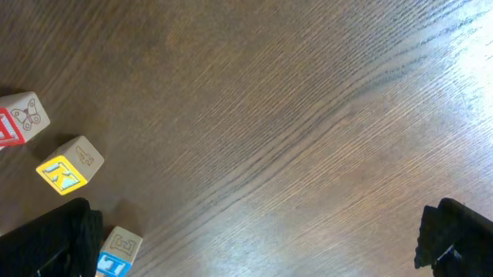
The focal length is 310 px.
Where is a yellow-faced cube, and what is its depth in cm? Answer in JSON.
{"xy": [71, 166], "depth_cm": 23.3}
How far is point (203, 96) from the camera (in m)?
0.24
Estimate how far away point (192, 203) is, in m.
0.28
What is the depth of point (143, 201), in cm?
28.6
